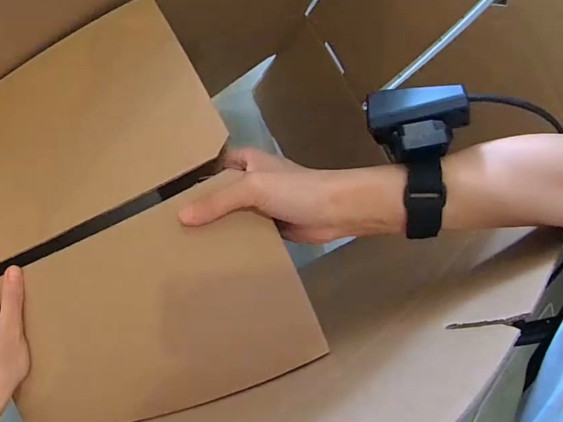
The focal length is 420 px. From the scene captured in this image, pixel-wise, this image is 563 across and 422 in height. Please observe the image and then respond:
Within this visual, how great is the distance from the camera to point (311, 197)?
0.852ft

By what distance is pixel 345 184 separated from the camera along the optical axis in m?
0.260

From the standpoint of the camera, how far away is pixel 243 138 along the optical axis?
2.288ft

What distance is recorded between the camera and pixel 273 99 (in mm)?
691

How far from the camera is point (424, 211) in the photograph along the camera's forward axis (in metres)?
0.259

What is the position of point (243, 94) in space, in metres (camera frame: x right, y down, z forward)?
(-0.062, -0.202, 0.710)

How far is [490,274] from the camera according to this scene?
0.873 ft

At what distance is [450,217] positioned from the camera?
0.247 metres

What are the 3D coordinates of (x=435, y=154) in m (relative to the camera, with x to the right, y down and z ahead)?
(0.098, -0.029, 0.245)

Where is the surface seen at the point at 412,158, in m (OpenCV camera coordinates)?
(0.084, -0.028, 0.251)

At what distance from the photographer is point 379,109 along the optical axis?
258 millimetres

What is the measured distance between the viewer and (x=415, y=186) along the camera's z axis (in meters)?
0.251
